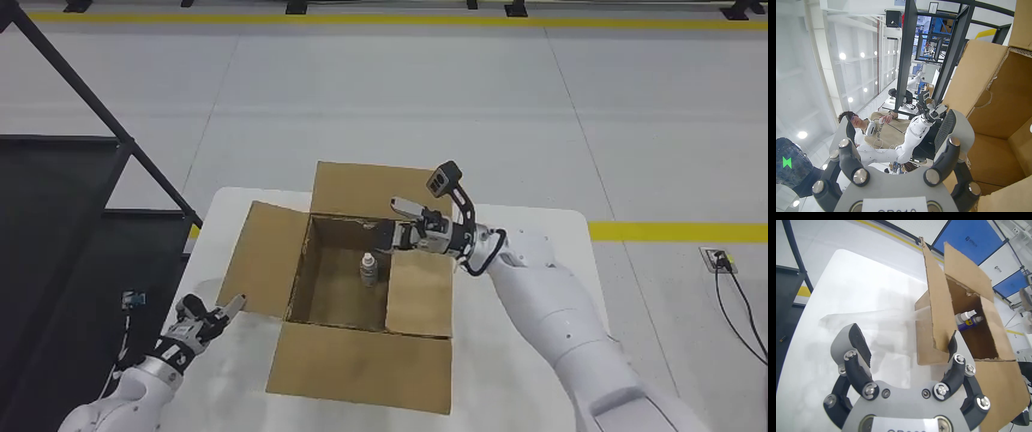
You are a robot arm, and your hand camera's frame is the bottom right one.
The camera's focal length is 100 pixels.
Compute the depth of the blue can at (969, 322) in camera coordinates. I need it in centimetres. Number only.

39.0

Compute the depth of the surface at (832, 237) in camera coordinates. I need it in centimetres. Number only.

110.4

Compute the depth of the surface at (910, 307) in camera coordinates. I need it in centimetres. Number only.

38.6

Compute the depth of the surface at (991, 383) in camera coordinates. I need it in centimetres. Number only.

17.5

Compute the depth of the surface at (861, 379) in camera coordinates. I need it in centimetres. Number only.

6.8

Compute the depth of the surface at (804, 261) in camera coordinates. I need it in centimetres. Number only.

83.2

